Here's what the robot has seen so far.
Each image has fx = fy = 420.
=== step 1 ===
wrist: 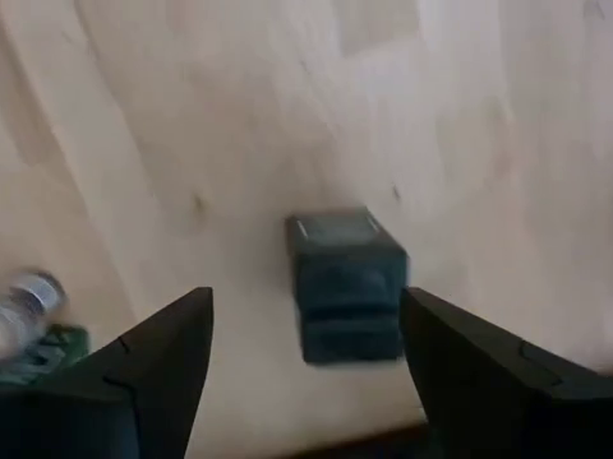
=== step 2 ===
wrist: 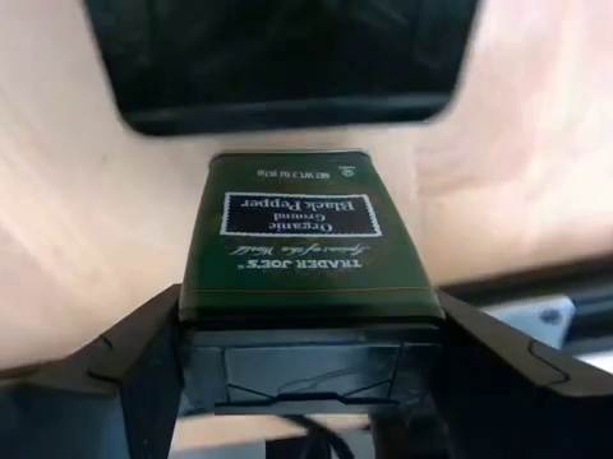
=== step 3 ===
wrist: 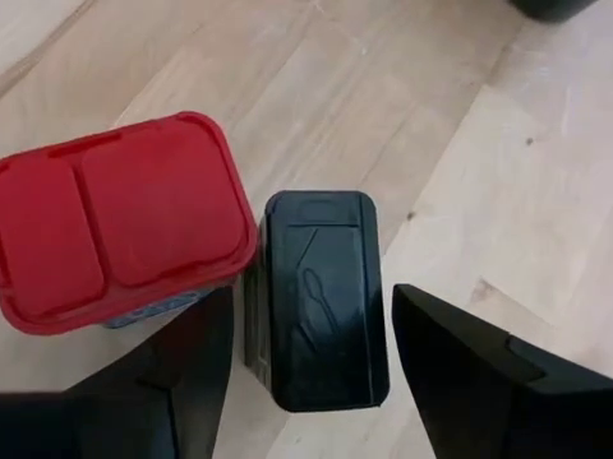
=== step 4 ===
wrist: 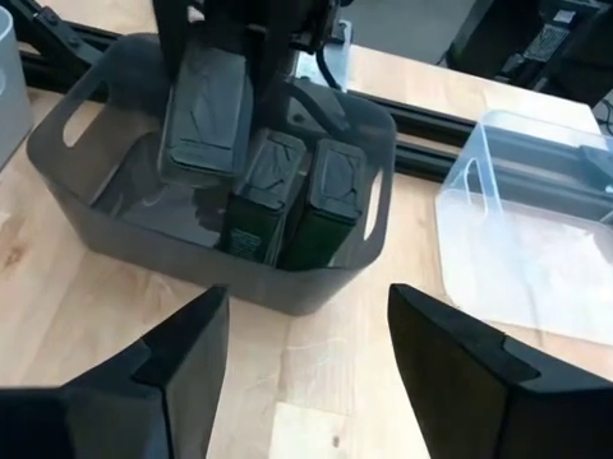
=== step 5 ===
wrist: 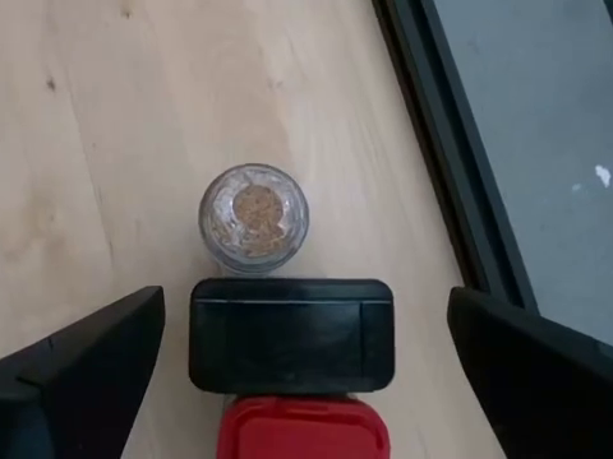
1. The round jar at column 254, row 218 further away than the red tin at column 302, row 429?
Yep.
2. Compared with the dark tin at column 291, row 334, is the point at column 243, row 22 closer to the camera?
Nope.
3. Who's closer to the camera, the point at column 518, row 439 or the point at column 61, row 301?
The point at column 518, row 439.
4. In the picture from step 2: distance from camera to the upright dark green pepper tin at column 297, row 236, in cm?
Approximately 10.2 centimetres.
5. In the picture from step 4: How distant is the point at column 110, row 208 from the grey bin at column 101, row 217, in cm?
Approximately 7.1 centimetres.
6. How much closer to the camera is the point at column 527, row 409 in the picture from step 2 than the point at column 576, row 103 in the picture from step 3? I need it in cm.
18.0 centimetres.
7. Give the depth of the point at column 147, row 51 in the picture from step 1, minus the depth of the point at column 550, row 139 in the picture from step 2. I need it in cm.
6.0 centimetres.
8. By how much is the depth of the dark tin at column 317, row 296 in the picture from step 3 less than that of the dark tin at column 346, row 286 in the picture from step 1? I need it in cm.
10.1 centimetres.
